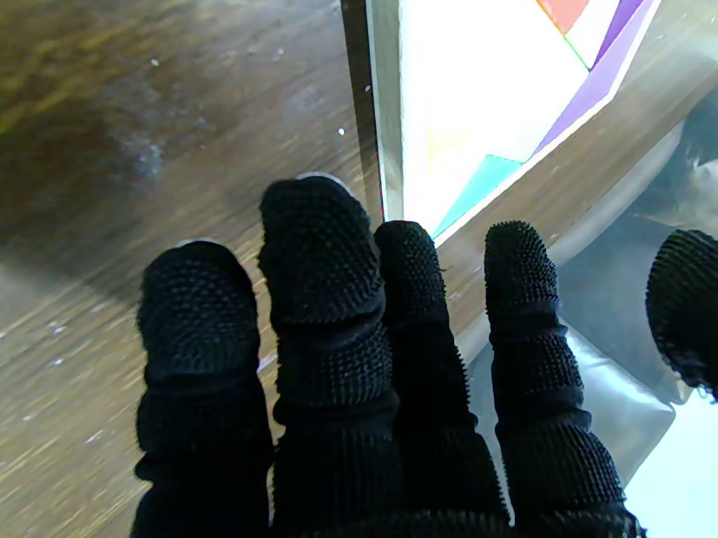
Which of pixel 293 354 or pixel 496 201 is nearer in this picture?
pixel 293 354

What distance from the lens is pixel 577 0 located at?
0.151 meters

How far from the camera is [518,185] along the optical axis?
27.1cm

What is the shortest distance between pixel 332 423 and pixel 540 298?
0.196 feet

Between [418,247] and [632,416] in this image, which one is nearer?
[418,247]

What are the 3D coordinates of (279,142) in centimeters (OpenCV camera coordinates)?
(-1.9, -3.1, 11.7)

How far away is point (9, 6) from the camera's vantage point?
6.6 cm

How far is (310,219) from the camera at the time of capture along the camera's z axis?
0.068 metres

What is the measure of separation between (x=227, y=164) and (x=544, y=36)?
0.114m

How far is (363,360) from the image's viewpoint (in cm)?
7.3

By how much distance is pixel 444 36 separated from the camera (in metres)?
0.117

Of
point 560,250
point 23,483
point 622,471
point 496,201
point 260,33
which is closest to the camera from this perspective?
point 260,33

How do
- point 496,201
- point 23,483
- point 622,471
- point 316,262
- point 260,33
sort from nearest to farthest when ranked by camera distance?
point 316,262 < point 260,33 < point 23,483 < point 496,201 < point 622,471

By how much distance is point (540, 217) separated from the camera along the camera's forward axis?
379 millimetres

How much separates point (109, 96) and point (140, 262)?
4.1 centimetres

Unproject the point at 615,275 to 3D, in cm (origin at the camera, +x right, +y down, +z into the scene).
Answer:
(30.0, 0.8, 52.2)

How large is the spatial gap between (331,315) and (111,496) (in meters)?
0.156

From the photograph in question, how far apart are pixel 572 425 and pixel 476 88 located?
0.102 metres

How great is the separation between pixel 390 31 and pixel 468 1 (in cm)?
2.4

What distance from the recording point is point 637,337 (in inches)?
18.99

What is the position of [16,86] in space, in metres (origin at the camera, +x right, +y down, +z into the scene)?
(-0.049, -0.026, 0.073)

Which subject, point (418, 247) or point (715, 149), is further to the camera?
point (715, 149)

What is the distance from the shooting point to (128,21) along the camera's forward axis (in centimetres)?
7.7
